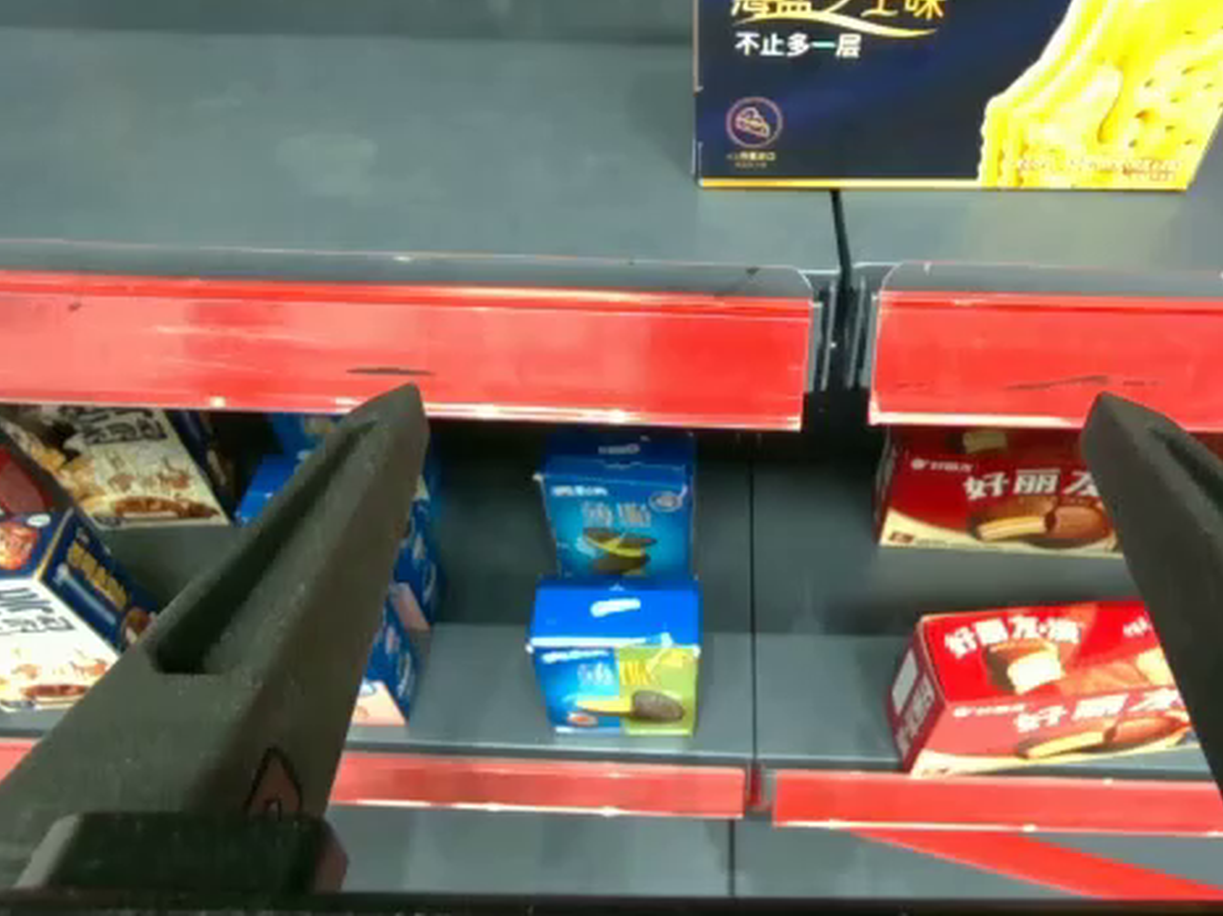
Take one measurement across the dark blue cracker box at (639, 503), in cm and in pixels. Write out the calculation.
Physical size ≈ 8.8 cm
Edges: (544, 503), (694, 503)
Size in the image = 694 − 544 = 150 px
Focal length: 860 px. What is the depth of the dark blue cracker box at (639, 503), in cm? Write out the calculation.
Depth = focal length × physical size ÷ size in the image = 860 × 8.8 ÷ 150 = 50.5 cm
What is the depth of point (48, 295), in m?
0.237
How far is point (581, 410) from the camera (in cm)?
24.5
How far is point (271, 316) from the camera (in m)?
0.234
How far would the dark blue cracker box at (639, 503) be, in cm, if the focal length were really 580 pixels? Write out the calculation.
Depth = focal length × physical size ÷ size in the image = 580 × 8.8 ÷ 150 = 34.0 cm
